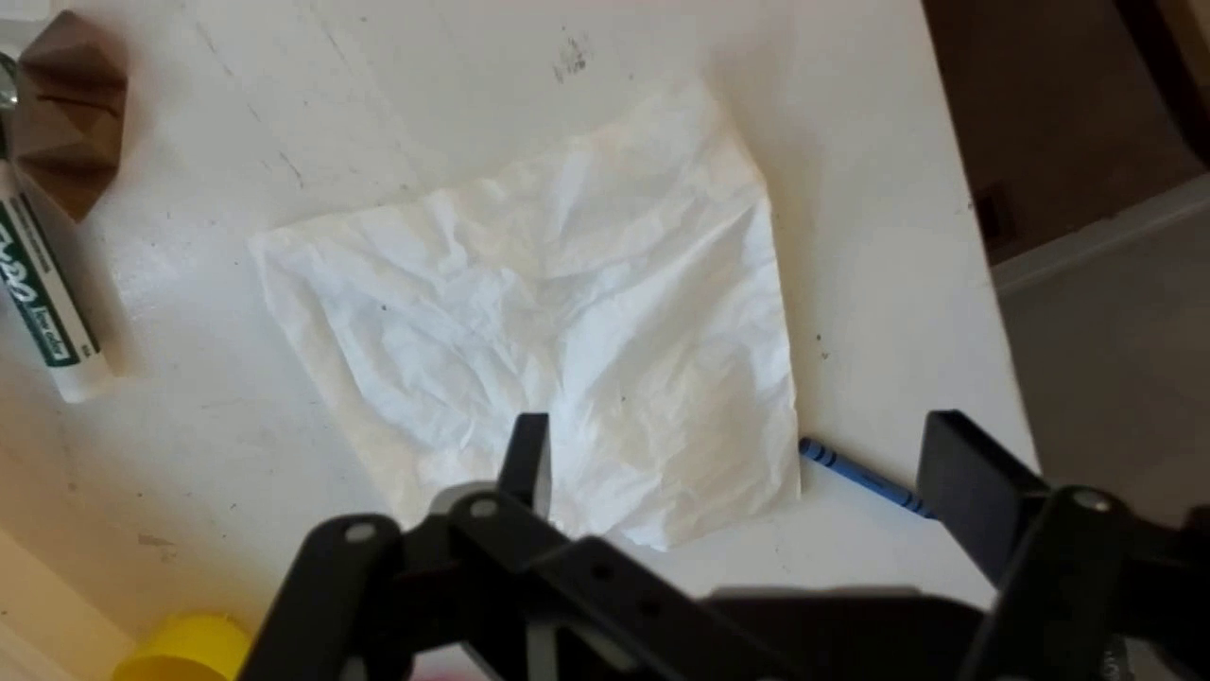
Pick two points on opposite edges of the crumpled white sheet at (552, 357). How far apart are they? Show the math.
Physical size ≈ 19.2 cm
Opposite edges: (347, 436), (779, 271)
Size in pixels = √((779 - 347)² + (436 - 271)²) = 462 px
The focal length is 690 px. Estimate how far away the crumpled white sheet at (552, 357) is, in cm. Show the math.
Distance from the camera = focal length × physical size / size in pixels = 690 × 19.2 / 462 = 28.7 cm
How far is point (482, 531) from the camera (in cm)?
10.9
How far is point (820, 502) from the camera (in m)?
0.324
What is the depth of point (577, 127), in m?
0.243
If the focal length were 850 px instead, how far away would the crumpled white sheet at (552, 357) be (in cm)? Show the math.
Distance from the camera = focal length × physical size / size in pixels = 850 × 19.2 / 462 = 35.3 cm
